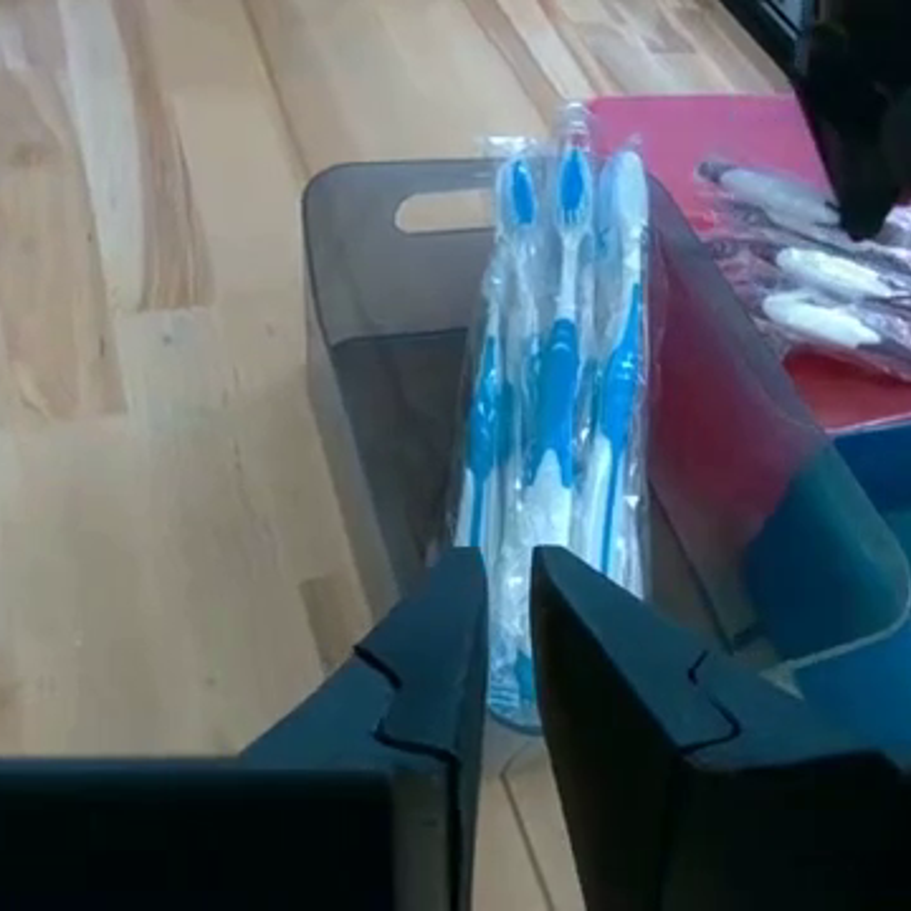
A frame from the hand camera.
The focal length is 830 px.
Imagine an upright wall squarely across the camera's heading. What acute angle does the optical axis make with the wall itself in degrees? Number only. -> 36
